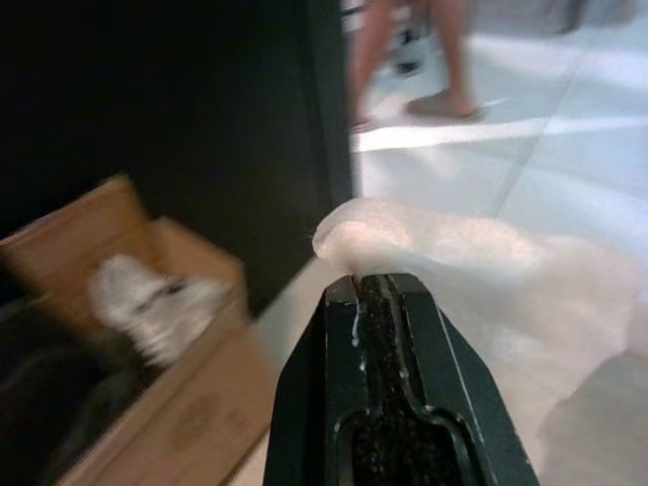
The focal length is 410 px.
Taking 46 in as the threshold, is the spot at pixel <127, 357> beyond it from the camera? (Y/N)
N

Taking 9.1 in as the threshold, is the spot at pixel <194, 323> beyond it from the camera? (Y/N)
Y

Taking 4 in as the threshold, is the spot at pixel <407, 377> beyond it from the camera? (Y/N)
N

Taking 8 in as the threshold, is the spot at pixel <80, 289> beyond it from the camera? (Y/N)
Y

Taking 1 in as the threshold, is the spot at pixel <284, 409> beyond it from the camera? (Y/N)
Y

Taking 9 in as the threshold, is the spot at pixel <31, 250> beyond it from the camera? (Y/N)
Y

